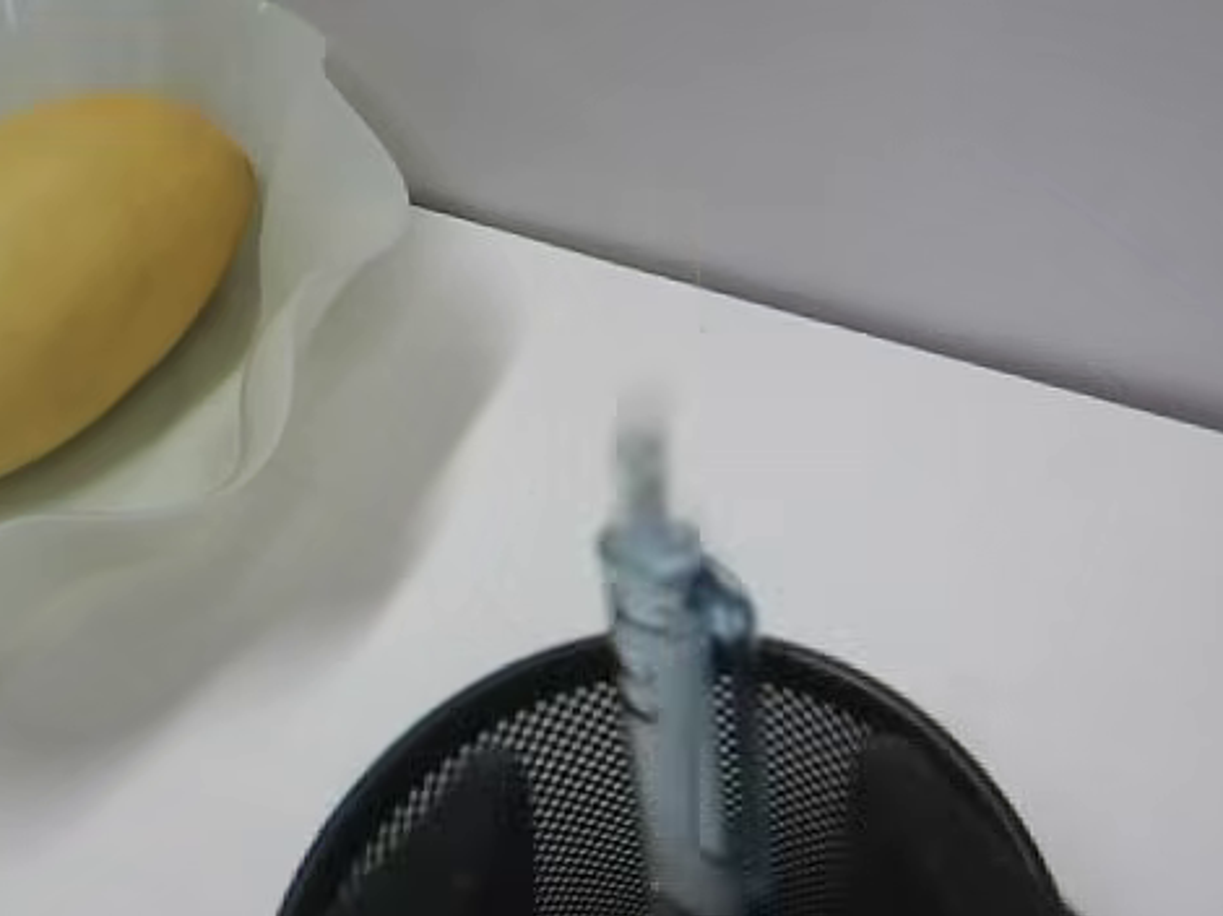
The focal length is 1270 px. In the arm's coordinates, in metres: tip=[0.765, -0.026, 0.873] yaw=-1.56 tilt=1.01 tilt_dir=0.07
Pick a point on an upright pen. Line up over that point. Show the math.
Upright pen: at (701, 886)
Going straight down, the gripper lands at: (699, 880)
Error right in the picture ≈ 0.000 m
Error up in the picture ≈ 0.000 m
Picture right, in the arm's axes = (cos(yaw), sin(yaw)) = (cos(-1.56), sin(-1.56)) = (0.011, -1.000)
Picture up, in the arm's axes = (-sin(yaw), cos(yaw)) = (1.000, 0.011)
Move = error right * picture right + error up * picture up = 0.000 * (0.011, -1.000) + 0.000 * (1.000, 0.011) = (0.000, 0.000) m
New position = tip + move = (0.765, -0.026) + (0.000, 0.000) = (0.765, -0.026) m
Distance to move = sqrt(0.000^2 + 0.000^2) = 0.000 m
Lined up before moving (within 0.02 m)? 0.000 < 0.02, so yes
